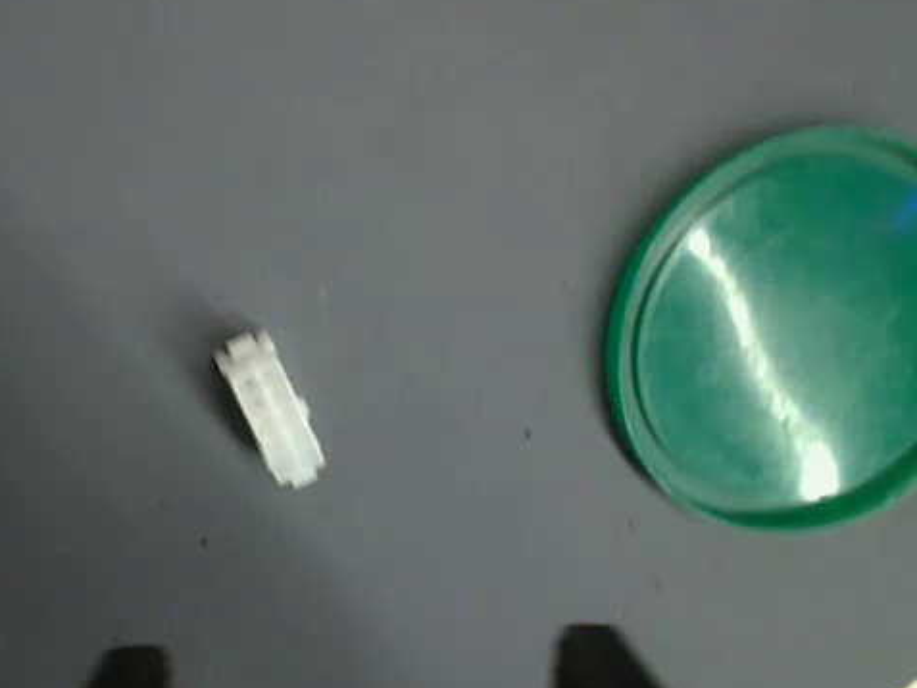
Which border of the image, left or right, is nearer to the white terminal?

left

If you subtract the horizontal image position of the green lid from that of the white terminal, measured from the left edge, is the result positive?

no

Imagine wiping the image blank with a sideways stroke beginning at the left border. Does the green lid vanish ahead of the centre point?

no

